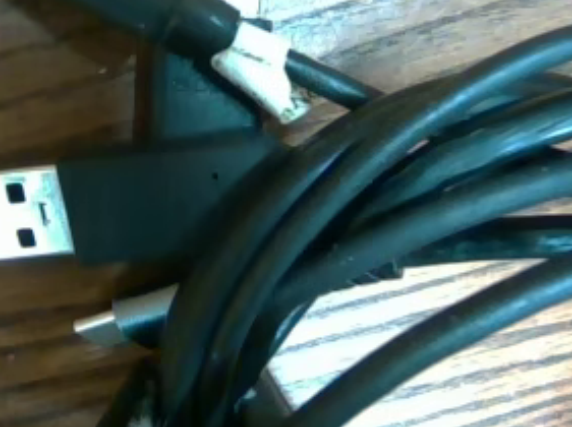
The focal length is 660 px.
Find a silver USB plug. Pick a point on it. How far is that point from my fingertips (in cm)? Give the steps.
Where the fingertips would meet: pixel (205, 395), depth ≈ 9.5 cm
Silver USB plug: pixel (17, 200), depth ≈ 8.8 cm
Ahead = object depth - fingertip depth = 8.8 - 9.5 = -0.7 cm
Right of the fingertips ≈ -2.5 cm
Down from the fingertips ≈ -2.9 cm
Straight-line distance = sqrt(ahead^2 + right^2 + down^2) = sqrt((-0.7)^2 + (-2.5)^2 + (-2.9)^2) = 3.9 cm
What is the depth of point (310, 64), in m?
0.088
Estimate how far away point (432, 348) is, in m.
0.069
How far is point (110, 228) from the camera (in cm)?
8.7
